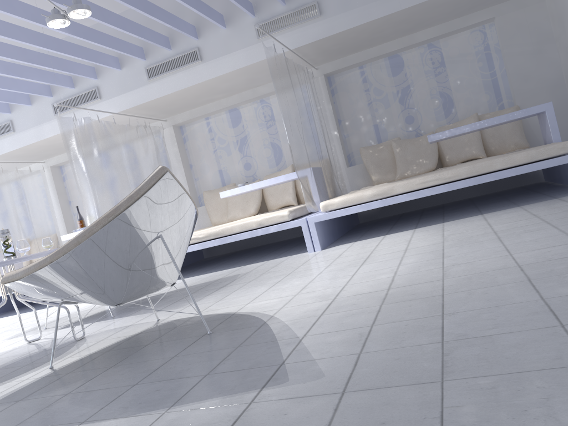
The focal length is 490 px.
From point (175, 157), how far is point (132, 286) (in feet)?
15.8

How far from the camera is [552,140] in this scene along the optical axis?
14.0ft

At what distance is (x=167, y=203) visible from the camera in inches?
85.6

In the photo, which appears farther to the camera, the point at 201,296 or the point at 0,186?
the point at 0,186

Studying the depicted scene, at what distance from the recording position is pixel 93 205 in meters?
5.00

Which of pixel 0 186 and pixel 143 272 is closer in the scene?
pixel 143 272

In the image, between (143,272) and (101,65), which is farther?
(101,65)

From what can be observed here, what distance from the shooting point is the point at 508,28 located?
5377 mm

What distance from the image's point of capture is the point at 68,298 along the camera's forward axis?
2.15 metres

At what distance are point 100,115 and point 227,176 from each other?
5.93ft

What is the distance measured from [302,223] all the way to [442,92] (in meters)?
2.82

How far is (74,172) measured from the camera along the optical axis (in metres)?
4.96

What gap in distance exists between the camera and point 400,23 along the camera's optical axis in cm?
518

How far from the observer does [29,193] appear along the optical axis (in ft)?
23.2

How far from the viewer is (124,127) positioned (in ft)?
19.3

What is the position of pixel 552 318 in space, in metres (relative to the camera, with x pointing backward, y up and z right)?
(-1.29, -0.28, 0.71)

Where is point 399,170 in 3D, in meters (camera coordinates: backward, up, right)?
(-5.63, 0.49, 1.32)

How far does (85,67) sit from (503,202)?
4.74 m

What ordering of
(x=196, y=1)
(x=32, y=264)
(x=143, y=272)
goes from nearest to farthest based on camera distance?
(x=32, y=264) → (x=143, y=272) → (x=196, y=1)

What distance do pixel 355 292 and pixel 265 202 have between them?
420cm

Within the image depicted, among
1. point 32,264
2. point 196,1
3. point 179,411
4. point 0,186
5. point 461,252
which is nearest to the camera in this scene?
point 179,411

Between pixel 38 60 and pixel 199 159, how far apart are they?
243 centimetres

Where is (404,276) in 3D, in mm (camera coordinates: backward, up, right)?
(-2287, -295, 558)
